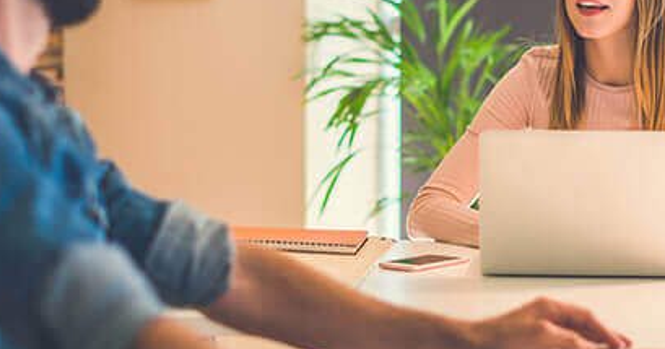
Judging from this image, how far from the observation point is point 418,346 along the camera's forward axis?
1.42 metres

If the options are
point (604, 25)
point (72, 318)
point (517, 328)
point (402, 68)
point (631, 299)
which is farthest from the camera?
point (402, 68)

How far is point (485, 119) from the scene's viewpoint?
7.95 ft

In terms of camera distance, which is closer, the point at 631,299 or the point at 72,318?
the point at 72,318

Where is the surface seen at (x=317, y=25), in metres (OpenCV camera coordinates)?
(-0.04, -0.45, 3.29)

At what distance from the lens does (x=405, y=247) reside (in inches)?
80.9

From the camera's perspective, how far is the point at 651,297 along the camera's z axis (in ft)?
5.22

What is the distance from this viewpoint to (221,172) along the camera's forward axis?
11.9ft

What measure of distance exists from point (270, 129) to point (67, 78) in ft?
2.46

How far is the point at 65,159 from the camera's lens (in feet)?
3.53

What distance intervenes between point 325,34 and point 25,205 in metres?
2.49

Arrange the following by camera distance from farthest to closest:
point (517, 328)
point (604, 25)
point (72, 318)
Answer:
point (604, 25)
point (517, 328)
point (72, 318)

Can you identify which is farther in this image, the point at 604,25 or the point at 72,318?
the point at 604,25

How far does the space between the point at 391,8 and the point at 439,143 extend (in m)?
0.75

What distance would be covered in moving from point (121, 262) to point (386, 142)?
3046mm

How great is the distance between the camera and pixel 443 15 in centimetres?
333

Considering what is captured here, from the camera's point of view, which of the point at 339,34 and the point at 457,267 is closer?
the point at 457,267

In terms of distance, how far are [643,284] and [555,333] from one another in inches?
16.3

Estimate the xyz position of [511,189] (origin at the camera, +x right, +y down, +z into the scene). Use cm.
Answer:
(28, 2, 167)

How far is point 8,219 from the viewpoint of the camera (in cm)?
89

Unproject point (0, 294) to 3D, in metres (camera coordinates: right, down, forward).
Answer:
(-0.26, 0.09, 0.88)

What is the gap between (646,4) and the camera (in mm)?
2312

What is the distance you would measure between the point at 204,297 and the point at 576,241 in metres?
0.62
